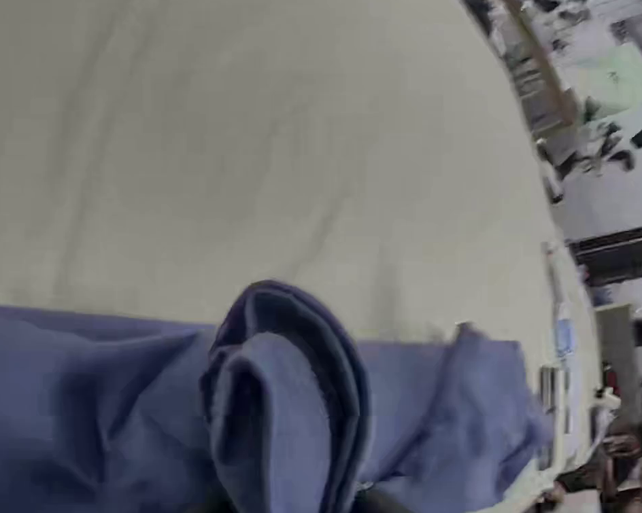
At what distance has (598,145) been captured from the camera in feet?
10.708

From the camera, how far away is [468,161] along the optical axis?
0.478 m

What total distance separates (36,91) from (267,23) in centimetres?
17.3

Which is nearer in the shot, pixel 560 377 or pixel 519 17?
pixel 560 377

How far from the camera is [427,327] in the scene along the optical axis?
29.8 centimetres

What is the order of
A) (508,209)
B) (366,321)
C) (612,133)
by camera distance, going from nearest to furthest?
(366,321) < (508,209) < (612,133)

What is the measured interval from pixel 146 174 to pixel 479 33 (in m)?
1.205

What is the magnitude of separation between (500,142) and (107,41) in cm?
69.5

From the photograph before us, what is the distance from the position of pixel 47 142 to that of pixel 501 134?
2.508 feet

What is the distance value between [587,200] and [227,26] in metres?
5.099

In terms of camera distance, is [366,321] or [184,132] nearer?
[184,132]

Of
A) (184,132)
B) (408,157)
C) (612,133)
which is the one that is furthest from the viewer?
(612,133)

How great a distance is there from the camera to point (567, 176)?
365.3cm

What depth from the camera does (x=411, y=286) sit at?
29.3 cm

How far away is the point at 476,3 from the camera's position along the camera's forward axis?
356.7 centimetres

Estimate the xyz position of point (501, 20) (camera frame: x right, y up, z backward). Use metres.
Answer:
(2.057, 2.674, -3.589)

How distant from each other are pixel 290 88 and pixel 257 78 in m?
0.028

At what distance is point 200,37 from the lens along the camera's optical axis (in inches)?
7.71

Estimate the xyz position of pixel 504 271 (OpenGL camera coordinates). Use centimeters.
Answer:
(24.4, -1.7, -48.1)

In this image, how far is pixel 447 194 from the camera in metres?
0.394

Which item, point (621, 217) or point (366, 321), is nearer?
point (366, 321)

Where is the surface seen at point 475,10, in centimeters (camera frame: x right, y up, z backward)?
(173.8, 273.5, -355.9)

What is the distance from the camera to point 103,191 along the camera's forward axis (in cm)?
14.0
